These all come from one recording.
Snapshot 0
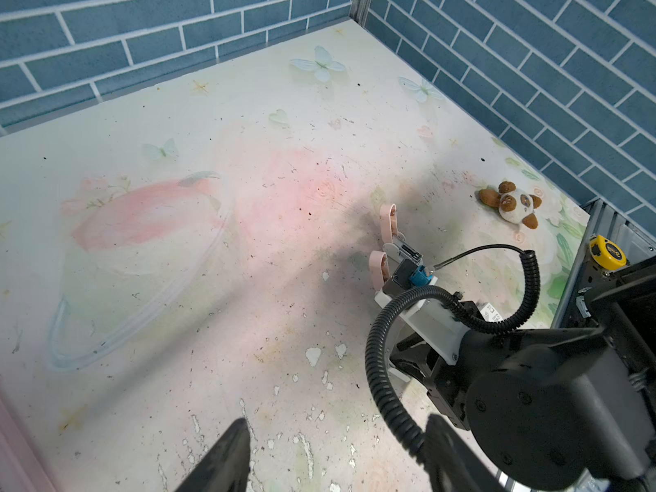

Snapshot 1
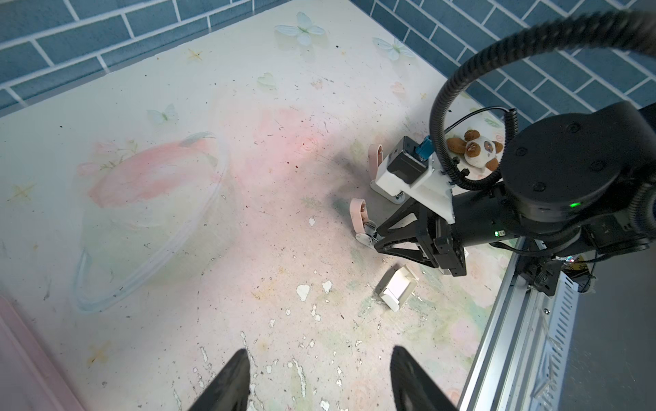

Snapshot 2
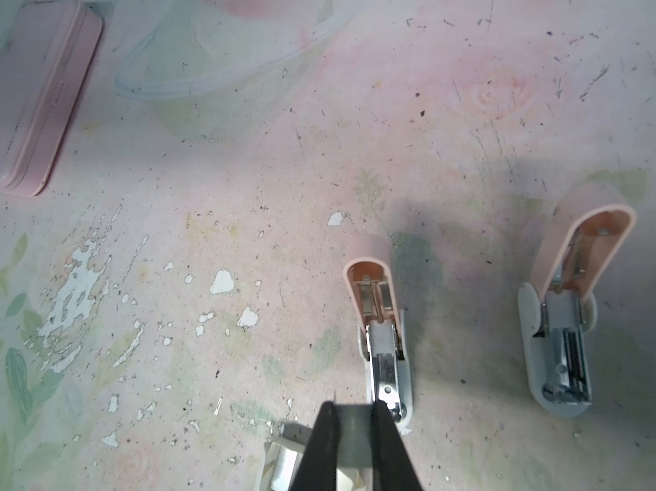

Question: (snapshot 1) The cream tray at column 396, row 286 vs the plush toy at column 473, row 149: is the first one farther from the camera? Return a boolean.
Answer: false

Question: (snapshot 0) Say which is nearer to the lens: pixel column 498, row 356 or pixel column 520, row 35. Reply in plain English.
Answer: Pixel column 498, row 356, I think.

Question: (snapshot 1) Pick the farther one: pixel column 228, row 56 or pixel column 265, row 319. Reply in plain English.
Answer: Pixel column 228, row 56 is the farther one.

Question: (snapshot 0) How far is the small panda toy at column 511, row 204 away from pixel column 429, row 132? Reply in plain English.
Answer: Just about 21.4 centimeters.

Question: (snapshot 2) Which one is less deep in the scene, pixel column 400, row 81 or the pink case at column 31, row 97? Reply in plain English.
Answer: It looks like pixel column 400, row 81 is nearer.

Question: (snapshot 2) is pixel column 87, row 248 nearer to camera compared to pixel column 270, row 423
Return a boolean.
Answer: false

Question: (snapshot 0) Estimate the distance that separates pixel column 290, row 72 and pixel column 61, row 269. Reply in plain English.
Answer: Estimated: 47.6 centimeters.

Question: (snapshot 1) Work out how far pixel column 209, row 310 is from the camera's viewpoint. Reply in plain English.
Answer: Depth: 28.5 centimeters.

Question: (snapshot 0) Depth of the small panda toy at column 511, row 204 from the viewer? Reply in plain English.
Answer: I'd estimate 48.0 centimeters.

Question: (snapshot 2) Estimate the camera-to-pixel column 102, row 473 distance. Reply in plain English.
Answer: 22.1 centimeters or so.

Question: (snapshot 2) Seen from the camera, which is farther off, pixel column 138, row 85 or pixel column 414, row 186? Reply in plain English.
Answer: Pixel column 138, row 85 is further.

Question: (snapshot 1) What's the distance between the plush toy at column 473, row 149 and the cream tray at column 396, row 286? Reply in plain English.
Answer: I get 32.3 centimeters.

